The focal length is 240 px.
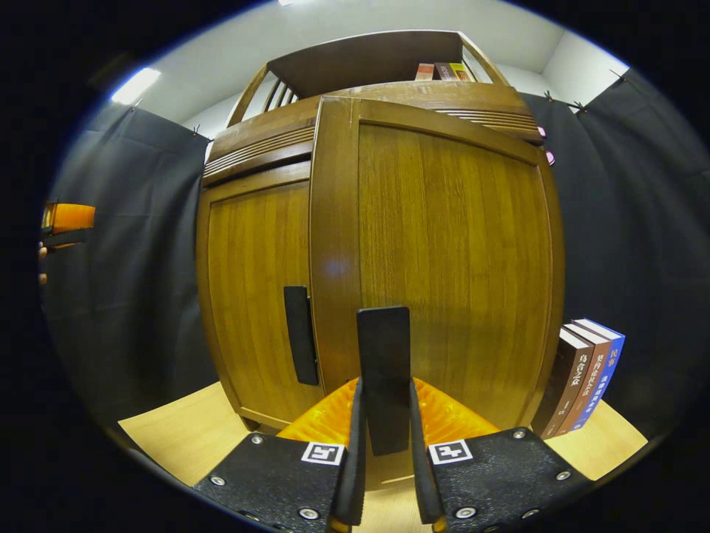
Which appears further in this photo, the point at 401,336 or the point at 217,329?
the point at 217,329

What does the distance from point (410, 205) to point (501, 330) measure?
0.556ft

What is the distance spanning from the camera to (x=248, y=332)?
356 mm

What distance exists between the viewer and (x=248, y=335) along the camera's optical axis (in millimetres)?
357

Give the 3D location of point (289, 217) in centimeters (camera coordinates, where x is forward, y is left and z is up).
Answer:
(32.4, 9.4, 7.9)

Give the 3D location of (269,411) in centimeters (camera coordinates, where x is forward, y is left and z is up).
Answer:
(36.2, 17.8, -31.7)

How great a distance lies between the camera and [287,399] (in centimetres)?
34.1

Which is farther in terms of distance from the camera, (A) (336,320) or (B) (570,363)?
(B) (570,363)

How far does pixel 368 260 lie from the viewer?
171 millimetres

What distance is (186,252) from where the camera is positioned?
0.913 metres

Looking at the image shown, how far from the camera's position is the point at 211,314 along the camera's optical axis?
0.382 m

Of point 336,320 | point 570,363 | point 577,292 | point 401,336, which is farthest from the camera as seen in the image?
point 577,292

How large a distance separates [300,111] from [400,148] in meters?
0.265

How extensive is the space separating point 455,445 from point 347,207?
168mm

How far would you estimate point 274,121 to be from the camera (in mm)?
326

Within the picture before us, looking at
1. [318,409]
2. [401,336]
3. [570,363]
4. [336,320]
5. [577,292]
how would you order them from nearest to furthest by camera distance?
1. [318,409]
2. [401,336]
3. [336,320]
4. [570,363]
5. [577,292]

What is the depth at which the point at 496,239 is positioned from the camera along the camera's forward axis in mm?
193

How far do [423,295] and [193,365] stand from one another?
1.165 meters

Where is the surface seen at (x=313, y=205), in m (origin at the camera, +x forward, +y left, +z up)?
(0.159, 0.029, 0.048)

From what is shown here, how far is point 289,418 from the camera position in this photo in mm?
347

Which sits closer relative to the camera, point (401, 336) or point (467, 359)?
point (401, 336)

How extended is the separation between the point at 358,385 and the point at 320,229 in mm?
117

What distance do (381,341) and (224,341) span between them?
378mm
